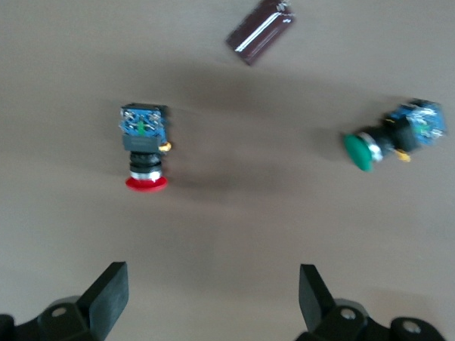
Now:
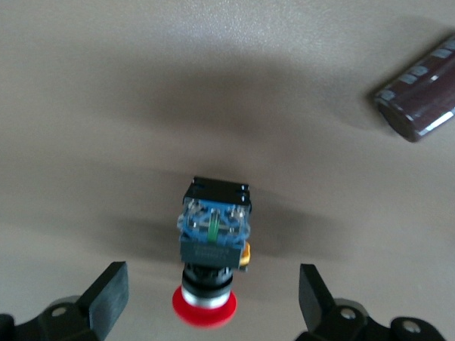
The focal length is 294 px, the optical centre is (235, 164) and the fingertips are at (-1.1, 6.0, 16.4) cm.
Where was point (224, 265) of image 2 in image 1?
[151, 150]
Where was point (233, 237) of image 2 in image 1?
[153, 131]
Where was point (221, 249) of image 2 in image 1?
[146, 139]
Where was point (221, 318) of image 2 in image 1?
[155, 186]
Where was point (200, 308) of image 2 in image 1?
[141, 181]
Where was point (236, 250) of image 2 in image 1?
[156, 140]
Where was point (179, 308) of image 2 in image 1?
[129, 183]
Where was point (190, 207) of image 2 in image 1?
[125, 114]
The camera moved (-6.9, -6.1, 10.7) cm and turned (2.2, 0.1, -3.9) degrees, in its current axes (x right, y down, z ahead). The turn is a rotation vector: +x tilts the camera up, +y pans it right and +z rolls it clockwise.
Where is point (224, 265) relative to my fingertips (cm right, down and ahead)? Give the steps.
In image 1: (151, 150)
Lens distortion: small
With the camera's turn undone = (151, 150) rotated by (-2.2, -0.1, 3.9) degrees = (151, 156)
Parallax in y = 156 − 265 = -109 px
Pixels from centre = 156 − 164 = -8 px
Depth = (focal length × move down − pixels from centre × move ahead) / parallax = (294 × (-6.1) − (-8) × 10.7) / (-109) = (-1793.4 − (-85.6)) / (-109) = -1707.8 / (-109) = 15.7 cm
Right of the camera = (x − centre x) × depth / focal length = (224 − 235) × 15.7 / 294 = -0.6 cm
Down from the camera = (y − centre y) × depth / focal length = (265 − 164) × 15.7 / 294 = 5.4 cm
From the fingertips = (right, down, depth) − fingertips = (-0.6, 5.4, 15.7) − (-1.1, 6.0, 16.4) = (0.5, -0.6, -0.7) cm
Between the fingers? yes
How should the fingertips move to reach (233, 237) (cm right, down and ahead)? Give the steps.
In image 1: (153, 131)
Lens distortion: small
With the camera's turn undone = (153, 131) rotated by (-2.2, -0.1, 3.9) degrees = (155, 137)
Parallax in y = 137 − 237 = -100 px
Pixels from centre = 137 − 164 = -27 px
Depth = (focal length × move down − pixels from centre × move ahead) / parallax = (294 × (-6.1) − (-27) × 10.7) / (-100) = (-1793.4 − (-288.9)) / (-100) = -1504.5 / (-100) = 15.0 cm
Right of the camera = (x − centre x) × depth / focal length = (233 − 235) × 15.0 / 294 = -0.1 cm
Down from the camera = (y − centre y) × depth / focal length = (237 − 164) × 15.0 / 294 = 3.7 cm
From the fingertips = (right, down, depth) − fingertips = (-0.1, 3.7, 15.0) − (-1.1, 6.0, 16.4) = (1.0, -2.3, -1.4) cm
Between the fingers? no
